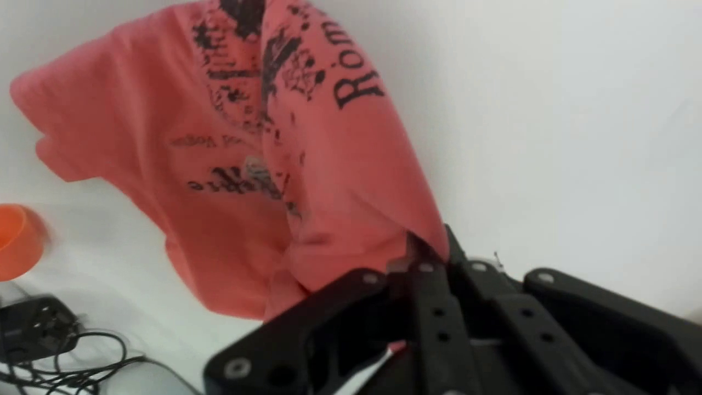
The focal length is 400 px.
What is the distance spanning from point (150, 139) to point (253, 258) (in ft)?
0.34

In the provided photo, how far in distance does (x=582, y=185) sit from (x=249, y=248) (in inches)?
10.49

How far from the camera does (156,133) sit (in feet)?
0.77

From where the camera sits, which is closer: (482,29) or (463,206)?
(482,29)

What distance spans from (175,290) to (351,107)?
1.139ft

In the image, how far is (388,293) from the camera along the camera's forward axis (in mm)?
121

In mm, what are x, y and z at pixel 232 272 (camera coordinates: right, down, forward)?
(-86, 53, 287)

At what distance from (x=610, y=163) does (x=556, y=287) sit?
0.25 metres

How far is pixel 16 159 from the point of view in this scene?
315 mm

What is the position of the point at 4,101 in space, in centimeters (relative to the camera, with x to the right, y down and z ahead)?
(-24.7, -6.9, 28.6)

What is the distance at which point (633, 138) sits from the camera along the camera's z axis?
0.30 meters

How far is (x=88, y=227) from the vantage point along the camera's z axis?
1.183 feet

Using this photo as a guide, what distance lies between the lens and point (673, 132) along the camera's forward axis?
29.6 centimetres

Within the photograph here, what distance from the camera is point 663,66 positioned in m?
0.27

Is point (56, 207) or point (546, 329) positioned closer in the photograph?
point (546, 329)

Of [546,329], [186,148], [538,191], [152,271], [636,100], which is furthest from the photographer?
[152,271]

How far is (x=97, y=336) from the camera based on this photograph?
1.517 feet

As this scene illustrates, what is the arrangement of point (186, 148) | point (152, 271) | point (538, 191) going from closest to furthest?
point (186, 148) < point (538, 191) < point (152, 271)

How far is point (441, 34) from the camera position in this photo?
25.9 centimetres

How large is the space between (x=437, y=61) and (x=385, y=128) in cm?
14.8

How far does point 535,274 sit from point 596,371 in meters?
0.05

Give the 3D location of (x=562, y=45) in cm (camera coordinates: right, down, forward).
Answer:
(13.6, -9.9, 26.1)

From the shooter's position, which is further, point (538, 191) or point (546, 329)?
point (538, 191)
